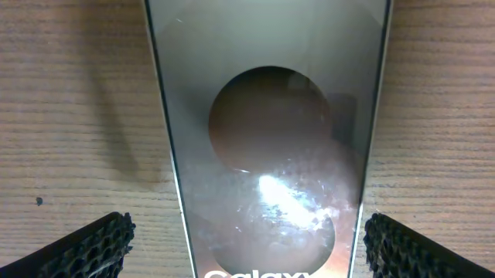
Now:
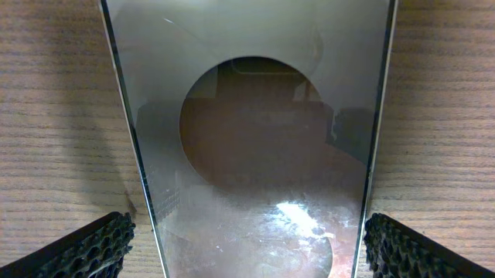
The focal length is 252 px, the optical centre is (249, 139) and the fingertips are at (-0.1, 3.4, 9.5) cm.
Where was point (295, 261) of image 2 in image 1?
[302, 240]
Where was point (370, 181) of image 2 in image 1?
[367, 172]
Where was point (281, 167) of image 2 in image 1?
[291, 159]
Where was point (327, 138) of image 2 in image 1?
[330, 134]
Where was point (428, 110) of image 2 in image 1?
[417, 110]
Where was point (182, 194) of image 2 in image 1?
[208, 181]
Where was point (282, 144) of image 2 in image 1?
[292, 139]
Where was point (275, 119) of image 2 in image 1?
[287, 118]
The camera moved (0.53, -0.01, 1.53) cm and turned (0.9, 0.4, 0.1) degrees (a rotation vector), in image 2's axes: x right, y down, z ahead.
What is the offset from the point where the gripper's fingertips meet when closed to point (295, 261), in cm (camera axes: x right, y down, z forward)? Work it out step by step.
In image 1: (302, 240)
Lens distortion: small
Without the rotation = (302, 240) rotated by (-0.9, -0.4, -0.1) degrees = (301, 244)
Parallax in y = 244 - 261 = -17 px
Pixels from centre = 244 - 139 = 105 px
Depth = (focal length · move down - pixels from centre · move ahead) / parallax = (252 · (-0.01) - 105 · 1.53) / (-17) = (-2.52 - 160.65) / (-17) = -163.17 / (-17) = 9.6 cm
Right of the camera = (x - centre x) · depth / focal length = (295 - 249) · 9.6 / 252 = 1.8 cm
Down from the camera = (y - centre y) · depth / focal length = (261 - 139) · 9.6 / 252 = 4.6 cm
Offset = (right, down, depth) - fingertips = (1.8, 4.6, 9.6) - (-0.1, 3.4, 9.5) = (1.9, 1.2, 0.1) cm
If I closed now, would that point be between the fingertips? maybe
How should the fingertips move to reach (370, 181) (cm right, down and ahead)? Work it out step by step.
In image 1: (367, 172)
Lens distortion: small
Without the rotation = (367, 172) rotated by (-0.9, -0.4, -0.1) degrees = (365, 176)
Parallax in x = 365 - 370 = -5 px, too small to triangulate
Depth ≈ 9.2 cm
Right of the camera = (x - centre x) · depth / focal length = (370 - 249) · 9.2 / 252 = 4.4 cm
Down from the camera = (y - centre y) · depth / focal length = (181 - 139) · 9.2 / 252 = 1.5 cm
Offset = (right, down, depth) - fingertips = (4.4, 1.5, 9.2) - (-0.1, 3.4, 9.5) = (4.5, -1.9, -0.3) cm
If I closed now, would that point be between the fingertips? no
